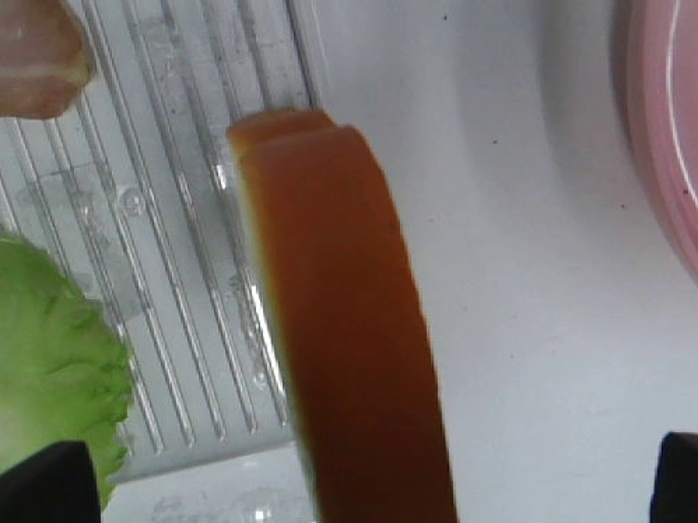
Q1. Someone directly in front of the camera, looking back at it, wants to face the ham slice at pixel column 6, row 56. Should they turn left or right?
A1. Right

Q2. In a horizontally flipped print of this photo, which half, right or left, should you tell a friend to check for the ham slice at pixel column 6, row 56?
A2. Right

